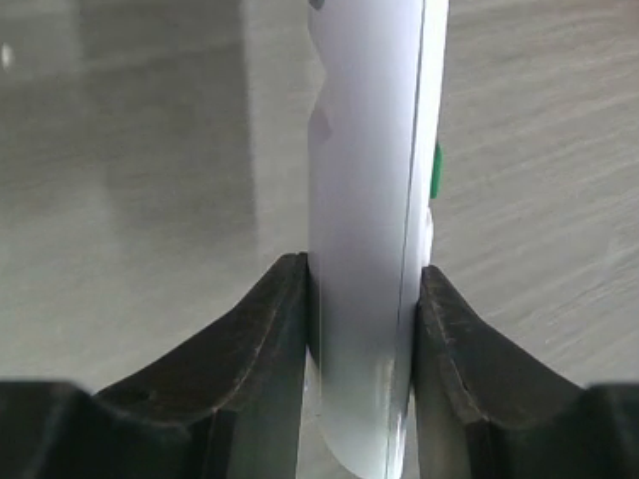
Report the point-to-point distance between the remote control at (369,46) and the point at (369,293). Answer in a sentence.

My estimate is 1.7 inches.

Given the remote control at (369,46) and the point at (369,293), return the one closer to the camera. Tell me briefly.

Should be the remote control at (369,46).

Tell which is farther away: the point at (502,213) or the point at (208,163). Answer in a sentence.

That would be the point at (502,213).

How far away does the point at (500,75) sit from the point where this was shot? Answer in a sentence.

I'd estimate 9.1 inches.

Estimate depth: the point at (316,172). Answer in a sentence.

The point at (316,172) sits about 4.5 inches away.

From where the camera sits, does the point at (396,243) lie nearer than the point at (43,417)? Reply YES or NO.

NO

